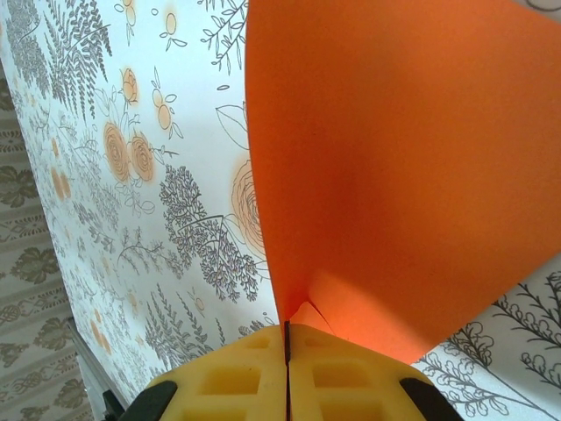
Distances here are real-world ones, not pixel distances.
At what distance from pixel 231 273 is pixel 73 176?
0.252 metres

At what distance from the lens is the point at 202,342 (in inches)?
8.07

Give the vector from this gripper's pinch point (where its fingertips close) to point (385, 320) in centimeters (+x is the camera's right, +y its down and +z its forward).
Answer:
(2.8, -0.4, 0.4)

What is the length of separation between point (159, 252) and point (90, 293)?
25.4 cm

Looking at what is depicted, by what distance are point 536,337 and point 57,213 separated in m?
0.500

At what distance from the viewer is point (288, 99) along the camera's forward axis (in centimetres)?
9.6

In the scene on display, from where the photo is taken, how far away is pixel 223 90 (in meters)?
0.129

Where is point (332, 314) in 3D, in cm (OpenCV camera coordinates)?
(1.6, 3.3, 11.0)

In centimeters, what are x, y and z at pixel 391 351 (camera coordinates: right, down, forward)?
(3.2, 4.1, 9.9)

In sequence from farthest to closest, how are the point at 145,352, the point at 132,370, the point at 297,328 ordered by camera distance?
the point at 132,370 → the point at 145,352 → the point at 297,328

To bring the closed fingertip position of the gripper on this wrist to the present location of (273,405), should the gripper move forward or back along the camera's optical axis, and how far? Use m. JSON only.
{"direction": "back", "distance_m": 0.038}

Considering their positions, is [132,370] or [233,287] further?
[132,370]

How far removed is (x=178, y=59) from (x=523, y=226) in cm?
13.9

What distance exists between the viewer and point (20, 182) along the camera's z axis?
55.5 centimetres

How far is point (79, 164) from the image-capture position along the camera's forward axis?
11.83 inches

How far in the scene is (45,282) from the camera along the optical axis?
60.9cm

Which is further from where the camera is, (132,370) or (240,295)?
(132,370)

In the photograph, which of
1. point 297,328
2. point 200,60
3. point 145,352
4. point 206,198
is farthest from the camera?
point 145,352

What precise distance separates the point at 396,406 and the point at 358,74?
2.86 inches

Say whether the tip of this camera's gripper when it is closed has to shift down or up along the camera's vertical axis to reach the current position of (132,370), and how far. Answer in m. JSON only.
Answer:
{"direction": "down", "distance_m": 0.133}

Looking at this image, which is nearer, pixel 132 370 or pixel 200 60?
pixel 200 60

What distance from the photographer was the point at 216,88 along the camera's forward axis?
0.432 ft

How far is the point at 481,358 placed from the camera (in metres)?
0.084

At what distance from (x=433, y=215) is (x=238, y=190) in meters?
0.079

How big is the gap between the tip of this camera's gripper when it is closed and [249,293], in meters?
0.061

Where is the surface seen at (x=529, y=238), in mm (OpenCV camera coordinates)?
(50, 6, 69)

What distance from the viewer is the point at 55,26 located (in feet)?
0.826
